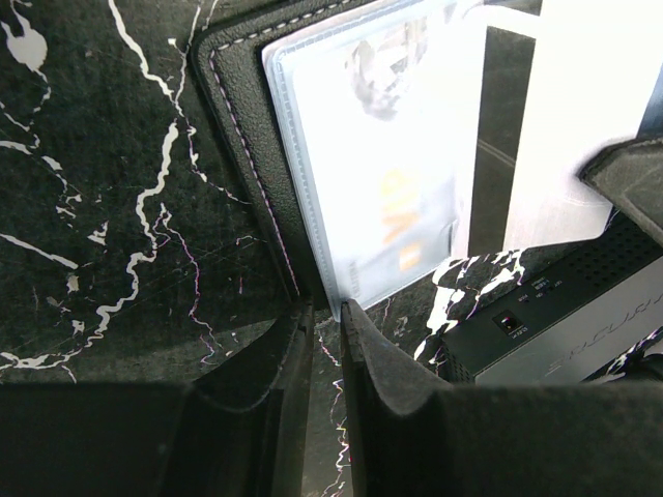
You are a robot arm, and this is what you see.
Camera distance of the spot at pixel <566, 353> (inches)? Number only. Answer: 9.0
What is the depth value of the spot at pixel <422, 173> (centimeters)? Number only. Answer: 12.8
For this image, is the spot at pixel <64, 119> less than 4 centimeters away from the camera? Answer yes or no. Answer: No.
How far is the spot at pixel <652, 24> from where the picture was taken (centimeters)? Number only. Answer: 11.9
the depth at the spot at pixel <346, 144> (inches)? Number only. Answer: 4.4
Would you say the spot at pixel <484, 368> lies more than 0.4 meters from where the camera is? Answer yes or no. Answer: No.
